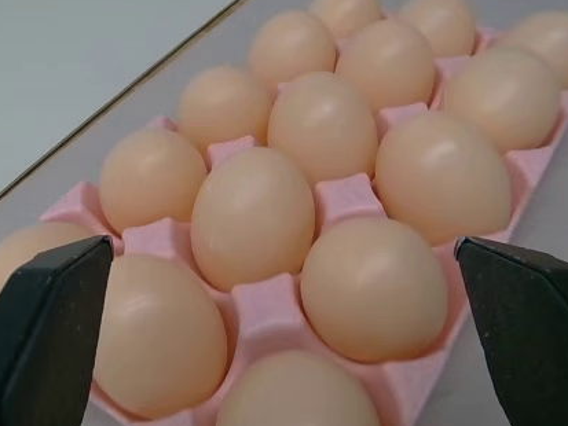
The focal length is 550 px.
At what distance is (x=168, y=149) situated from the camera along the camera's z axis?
17.0 centimetres

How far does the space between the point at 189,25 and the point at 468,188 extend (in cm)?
23.1

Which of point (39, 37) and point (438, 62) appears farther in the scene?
point (39, 37)

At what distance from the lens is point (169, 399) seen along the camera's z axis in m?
0.128

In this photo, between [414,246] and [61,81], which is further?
[61,81]

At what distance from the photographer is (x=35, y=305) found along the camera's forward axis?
6.9 cm

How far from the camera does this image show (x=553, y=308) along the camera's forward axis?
7.9cm

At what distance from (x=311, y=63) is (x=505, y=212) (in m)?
0.099

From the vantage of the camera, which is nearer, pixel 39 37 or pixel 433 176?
pixel 433 176

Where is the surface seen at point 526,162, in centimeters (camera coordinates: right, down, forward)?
(7.6, -1.6, 17.8)

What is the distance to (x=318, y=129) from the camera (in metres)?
0.175

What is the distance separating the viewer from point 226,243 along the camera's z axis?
15.2 cm

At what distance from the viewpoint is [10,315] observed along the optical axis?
0.067 metres

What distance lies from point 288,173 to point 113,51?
198mm

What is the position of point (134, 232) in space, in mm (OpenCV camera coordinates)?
(-46, 6, 162)

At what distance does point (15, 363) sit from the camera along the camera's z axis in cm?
6.1

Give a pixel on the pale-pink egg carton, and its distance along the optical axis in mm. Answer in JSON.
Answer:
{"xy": [268, 305], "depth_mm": 143}

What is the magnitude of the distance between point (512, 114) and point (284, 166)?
0.076 m
